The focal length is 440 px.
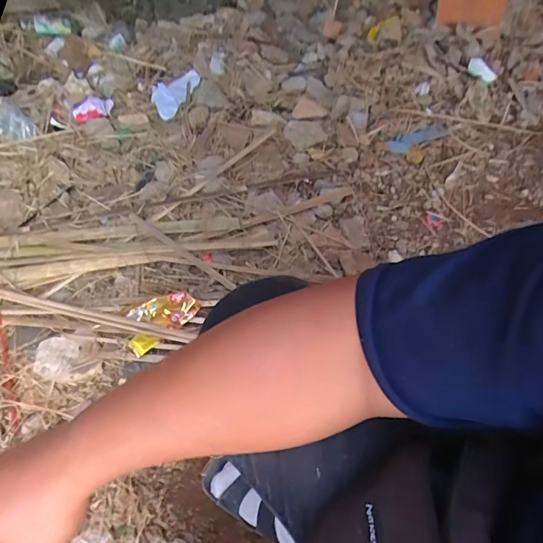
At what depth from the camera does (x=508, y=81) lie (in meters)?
1.287

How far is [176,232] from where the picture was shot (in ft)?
3.017

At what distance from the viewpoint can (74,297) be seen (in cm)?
85.6

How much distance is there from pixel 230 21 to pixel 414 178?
0.827 meters

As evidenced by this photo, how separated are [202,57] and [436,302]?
1.297 meters

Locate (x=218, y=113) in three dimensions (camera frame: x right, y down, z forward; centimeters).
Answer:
(-14.1, -42.0, 116.8)

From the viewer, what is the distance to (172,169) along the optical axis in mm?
1024

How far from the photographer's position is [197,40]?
1390 mm

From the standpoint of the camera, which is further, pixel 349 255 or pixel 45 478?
pixel 349 255

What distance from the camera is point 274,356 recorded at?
0.287m

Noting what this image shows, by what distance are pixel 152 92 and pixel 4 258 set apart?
24.88 inches

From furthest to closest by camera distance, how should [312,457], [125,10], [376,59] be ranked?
[125,10] > [376,59] > [312,457]

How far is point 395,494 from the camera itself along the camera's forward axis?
0.933 ft

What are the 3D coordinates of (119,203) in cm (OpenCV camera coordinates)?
(-32.9, -14.7, 95.0)

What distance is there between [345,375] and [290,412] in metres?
0.045

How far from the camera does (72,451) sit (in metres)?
0.304

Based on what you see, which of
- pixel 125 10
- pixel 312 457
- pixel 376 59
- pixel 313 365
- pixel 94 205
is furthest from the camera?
pixel 125 10

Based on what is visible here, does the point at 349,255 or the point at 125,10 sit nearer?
the point at 349,255

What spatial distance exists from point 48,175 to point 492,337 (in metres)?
1.063

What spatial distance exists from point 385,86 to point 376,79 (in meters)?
0.074

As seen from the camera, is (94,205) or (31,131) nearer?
(94,205)

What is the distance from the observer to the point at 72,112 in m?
1.128

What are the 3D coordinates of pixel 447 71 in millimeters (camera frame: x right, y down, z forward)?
(506, -575, 1265)
